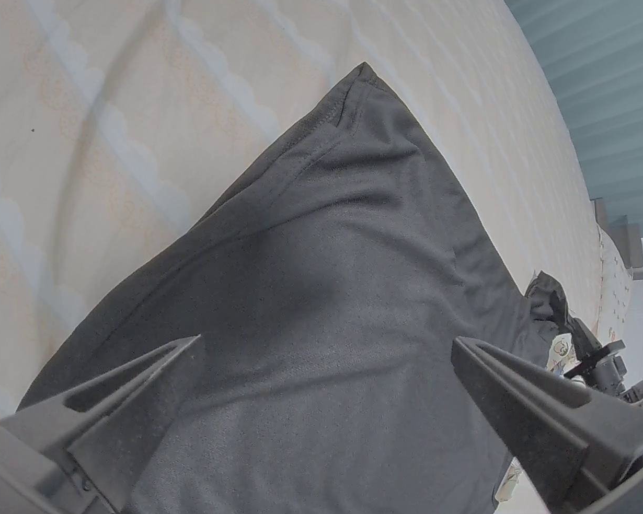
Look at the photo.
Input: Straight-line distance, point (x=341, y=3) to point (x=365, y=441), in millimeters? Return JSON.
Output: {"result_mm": 383}
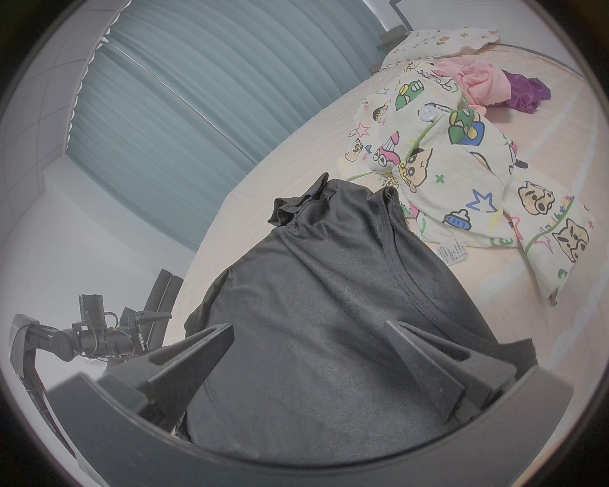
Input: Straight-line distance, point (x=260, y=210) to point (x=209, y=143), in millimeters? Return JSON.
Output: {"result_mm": 1357}
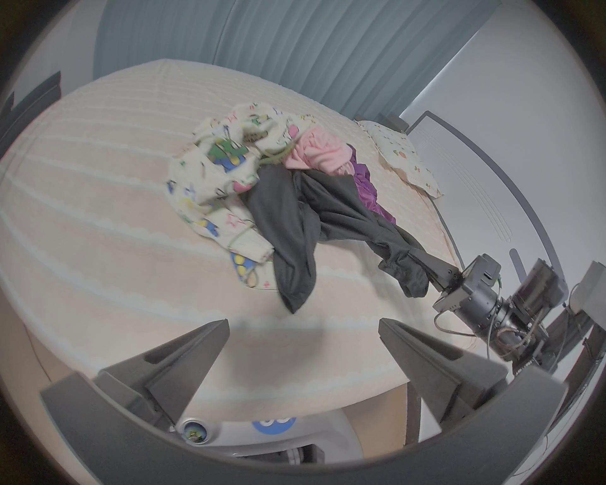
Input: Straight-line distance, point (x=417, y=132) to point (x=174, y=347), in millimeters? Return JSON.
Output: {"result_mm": 1572}
